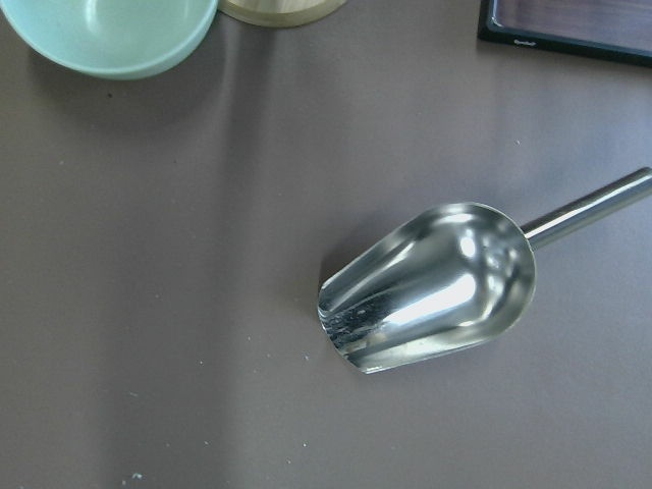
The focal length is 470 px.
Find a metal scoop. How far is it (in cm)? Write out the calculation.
Position in the image: (449, 279)
Edges: (474, 203), (508, 327)
Apparent span = sqrt((508 - 474)^2 + (327 - 203)^2) = 129 px
True span ≈ 8.6 cm
Depth = focal length * true span / apparent span = 470 * 8.6 / 129 = 31.3 cm
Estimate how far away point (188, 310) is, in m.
0.336
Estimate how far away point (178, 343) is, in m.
0.335
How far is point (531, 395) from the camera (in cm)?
35.4
